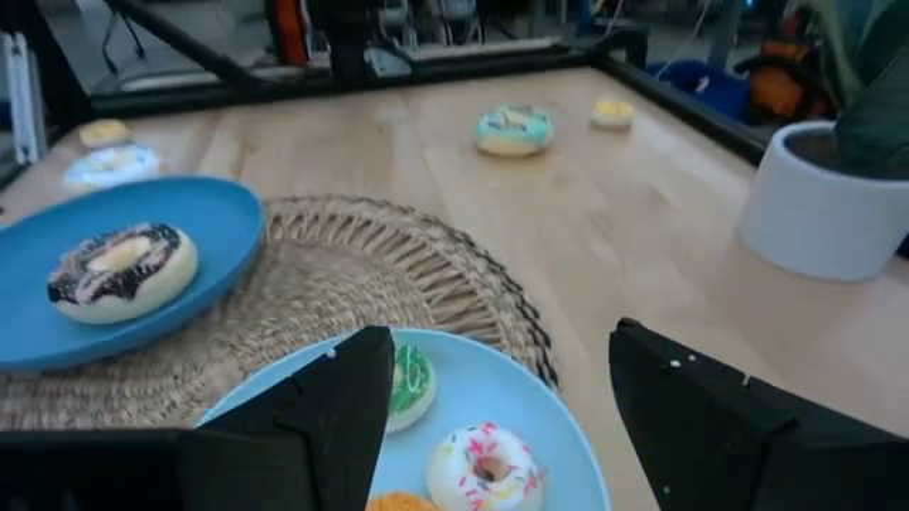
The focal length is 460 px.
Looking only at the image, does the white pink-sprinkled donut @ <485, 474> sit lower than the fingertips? Yes.
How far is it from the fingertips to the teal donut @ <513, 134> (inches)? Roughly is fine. My estimate: 15 inches.
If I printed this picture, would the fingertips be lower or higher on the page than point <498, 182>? In the picture, the fingertips appear lower than point <498, 182>.
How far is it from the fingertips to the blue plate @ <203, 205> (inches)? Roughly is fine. My estimate: 14 inches.
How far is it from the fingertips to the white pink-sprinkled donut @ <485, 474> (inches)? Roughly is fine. My estimate: 4 inches.
